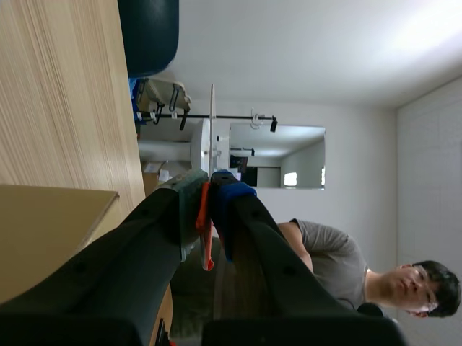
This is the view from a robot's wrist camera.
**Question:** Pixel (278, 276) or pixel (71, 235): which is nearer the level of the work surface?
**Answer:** pixel (71, 235)

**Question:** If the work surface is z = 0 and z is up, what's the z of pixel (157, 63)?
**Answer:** around 1.3 inches

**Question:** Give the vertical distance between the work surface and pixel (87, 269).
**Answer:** around 6.1 inches

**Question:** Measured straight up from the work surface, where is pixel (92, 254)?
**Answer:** around 6.0 inches

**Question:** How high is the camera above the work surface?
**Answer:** around 7.3 inches

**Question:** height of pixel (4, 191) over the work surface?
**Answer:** around 1.4 inches

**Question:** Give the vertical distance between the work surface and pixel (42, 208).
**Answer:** around 2.7 inches

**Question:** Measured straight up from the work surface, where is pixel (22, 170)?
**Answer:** around 0.0 inches

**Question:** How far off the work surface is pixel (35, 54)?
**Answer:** around 0.0 inches

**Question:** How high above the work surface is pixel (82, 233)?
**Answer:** around 4.1 inches

